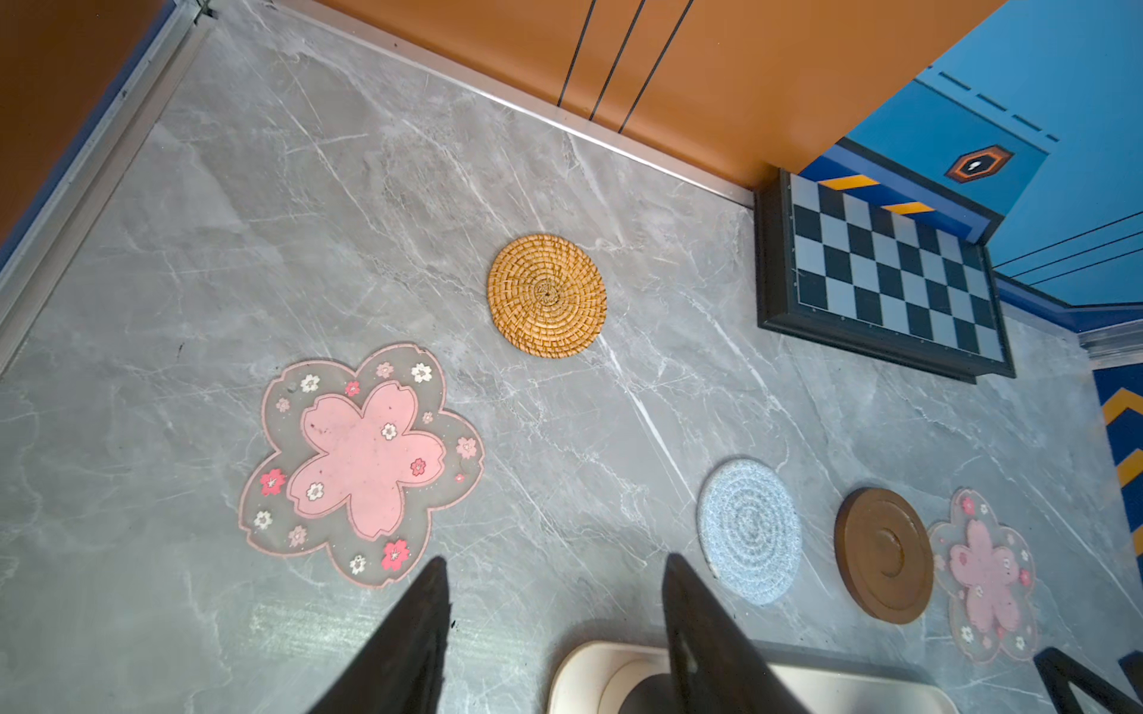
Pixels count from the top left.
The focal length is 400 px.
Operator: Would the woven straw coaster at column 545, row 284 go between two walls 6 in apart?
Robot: yes
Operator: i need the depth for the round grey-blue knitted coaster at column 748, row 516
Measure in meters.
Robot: around 0.348 m
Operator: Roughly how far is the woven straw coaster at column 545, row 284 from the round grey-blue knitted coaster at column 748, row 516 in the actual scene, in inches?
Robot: around 10.2 in
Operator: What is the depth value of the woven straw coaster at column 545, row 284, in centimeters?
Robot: around 35.2 cm
